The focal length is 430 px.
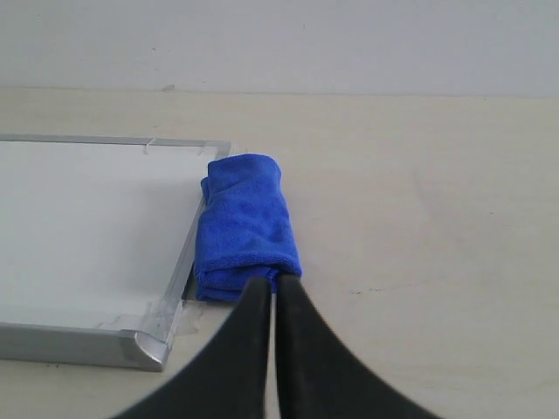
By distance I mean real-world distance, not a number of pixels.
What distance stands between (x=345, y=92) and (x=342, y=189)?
0.244 m

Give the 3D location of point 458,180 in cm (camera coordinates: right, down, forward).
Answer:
(19.4, -1.2, 46.8)

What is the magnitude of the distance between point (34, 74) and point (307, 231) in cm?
53.8

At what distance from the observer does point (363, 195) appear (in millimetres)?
447

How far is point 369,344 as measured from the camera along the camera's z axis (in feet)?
1.003

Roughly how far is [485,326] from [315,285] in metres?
0.127

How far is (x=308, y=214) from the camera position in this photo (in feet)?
1.388

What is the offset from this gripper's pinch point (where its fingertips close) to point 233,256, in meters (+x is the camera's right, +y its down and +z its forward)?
(-0.034, 0.018, 0.208)

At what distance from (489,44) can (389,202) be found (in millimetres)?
310

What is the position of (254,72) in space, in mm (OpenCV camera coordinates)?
(-35, -178, 642)

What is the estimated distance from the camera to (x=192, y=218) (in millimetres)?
416

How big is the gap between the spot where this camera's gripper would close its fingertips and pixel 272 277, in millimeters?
212

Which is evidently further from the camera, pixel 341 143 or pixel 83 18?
pixel 83 18

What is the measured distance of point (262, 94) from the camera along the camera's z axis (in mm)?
661

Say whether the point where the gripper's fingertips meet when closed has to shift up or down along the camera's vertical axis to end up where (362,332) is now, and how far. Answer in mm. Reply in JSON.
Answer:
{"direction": "down", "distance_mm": 70}

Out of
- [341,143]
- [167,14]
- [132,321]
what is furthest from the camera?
[167,14]

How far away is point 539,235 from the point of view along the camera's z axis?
1.292ft

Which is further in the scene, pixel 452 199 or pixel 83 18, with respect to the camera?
pixel 83 18

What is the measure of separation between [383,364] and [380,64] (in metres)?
0.448

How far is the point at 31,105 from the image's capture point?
637 mm

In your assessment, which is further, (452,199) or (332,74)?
(332,74)

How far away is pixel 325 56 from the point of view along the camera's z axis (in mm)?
618

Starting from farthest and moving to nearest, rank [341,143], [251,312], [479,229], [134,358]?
[341,143], [479,229], [134,358], [251,312]

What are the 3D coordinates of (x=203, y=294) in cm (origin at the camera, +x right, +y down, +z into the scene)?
(-5.8, 7.9, 33.1)

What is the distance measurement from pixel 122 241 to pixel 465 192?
34.2cm

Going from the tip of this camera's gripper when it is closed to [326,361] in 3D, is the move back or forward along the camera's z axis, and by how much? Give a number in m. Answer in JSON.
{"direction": "back", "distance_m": 0.045}

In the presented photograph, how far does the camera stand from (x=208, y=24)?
1.986 ft
